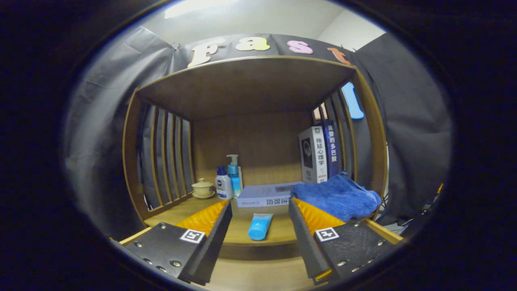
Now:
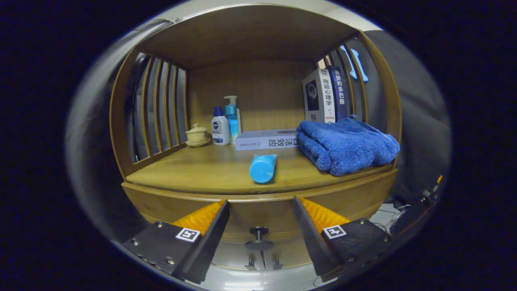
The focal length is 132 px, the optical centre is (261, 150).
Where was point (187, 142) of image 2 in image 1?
[194, 194]
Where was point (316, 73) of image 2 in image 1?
[310, 131]
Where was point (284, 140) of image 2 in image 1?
[280, 199]
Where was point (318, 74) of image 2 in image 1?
[311, 133]
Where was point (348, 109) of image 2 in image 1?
[340, 164]
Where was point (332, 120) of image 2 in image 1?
[324, 178]
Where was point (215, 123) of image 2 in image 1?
[219, 181]
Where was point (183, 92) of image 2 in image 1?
[187, 143]
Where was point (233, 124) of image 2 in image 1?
[235, 181]
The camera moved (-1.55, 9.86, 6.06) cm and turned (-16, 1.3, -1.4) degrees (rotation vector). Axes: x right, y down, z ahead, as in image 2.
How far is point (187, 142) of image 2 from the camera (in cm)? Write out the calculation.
Match in image 1: (194, 194)
Lens distortion: too large to triangulate
Depth ≈ 45.2 cm
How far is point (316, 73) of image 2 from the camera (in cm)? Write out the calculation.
Match in image 1: (310, 131)
Lens distortion: too large to triangulate
Depth ≈ 31.6 cm
